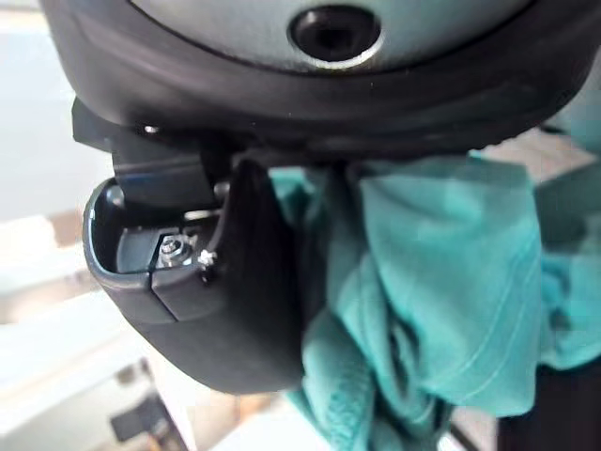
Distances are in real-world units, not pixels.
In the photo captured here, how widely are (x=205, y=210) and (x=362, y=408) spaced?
6.1 cm

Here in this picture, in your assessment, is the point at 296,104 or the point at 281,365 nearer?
the point at 296,104

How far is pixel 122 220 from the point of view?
6.6 cm

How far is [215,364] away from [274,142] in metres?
0.057

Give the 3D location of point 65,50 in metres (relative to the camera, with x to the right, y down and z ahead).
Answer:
(-0.041, -0.030, 0.047)

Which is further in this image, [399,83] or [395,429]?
[395,429]

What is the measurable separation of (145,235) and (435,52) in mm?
68

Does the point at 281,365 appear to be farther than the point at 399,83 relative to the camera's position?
Yes

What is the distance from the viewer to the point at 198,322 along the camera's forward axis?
0.205 feet

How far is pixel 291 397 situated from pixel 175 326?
0.136ft

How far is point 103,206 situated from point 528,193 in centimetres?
9.4

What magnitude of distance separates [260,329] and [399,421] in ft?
0.146

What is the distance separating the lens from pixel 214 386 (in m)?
0.080

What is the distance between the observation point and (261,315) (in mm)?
67

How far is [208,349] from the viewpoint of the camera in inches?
2.70

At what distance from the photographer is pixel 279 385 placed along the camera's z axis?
0.257ft

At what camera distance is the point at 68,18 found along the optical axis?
0.136 feet

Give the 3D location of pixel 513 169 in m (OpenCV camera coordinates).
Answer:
(0.046, -0.013, 0.063)

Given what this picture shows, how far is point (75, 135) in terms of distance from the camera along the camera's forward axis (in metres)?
0.062

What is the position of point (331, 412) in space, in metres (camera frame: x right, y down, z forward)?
(0.006, 0.045, 0.070)

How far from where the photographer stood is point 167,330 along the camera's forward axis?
0.210 feet
